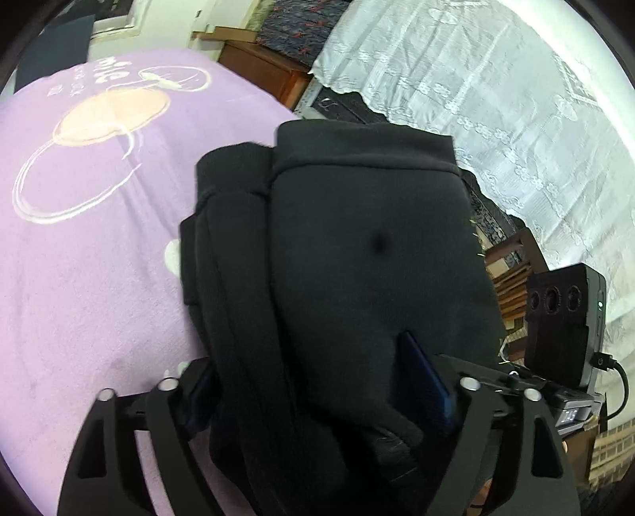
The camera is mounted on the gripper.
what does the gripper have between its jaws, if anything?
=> it seems to be holding a folded piece of black fabric.
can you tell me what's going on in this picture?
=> a two-jawed black gripper is up against a folded piece of dark fabric, with a light purple sheet on the left, and a pale patterned cloth and some wooden furniture on the right.
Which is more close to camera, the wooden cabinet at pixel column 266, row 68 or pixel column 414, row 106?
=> pixel column 414, row 106
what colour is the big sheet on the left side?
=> it's light purple.
